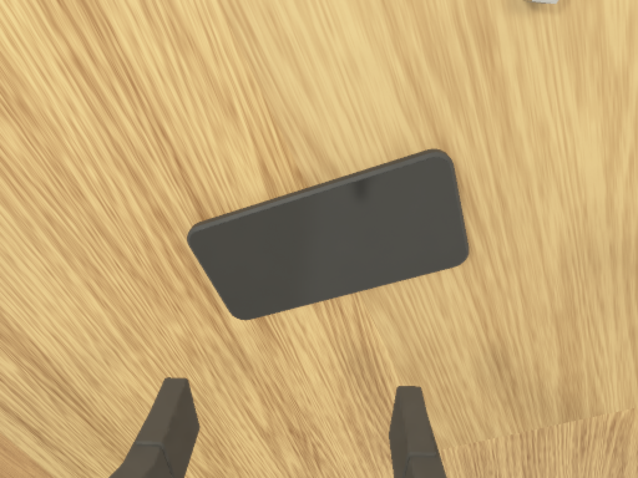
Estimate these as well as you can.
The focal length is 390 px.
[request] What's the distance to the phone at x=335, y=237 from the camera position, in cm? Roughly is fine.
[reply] 21
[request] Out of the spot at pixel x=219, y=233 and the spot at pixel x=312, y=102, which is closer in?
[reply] spot at pixel x=312, y=102
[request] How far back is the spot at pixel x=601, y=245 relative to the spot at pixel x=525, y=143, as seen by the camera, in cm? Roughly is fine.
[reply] 3
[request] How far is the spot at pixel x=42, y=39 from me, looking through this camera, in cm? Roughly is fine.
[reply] 17
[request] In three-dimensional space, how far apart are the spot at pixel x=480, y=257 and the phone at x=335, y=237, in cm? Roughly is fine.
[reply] 8
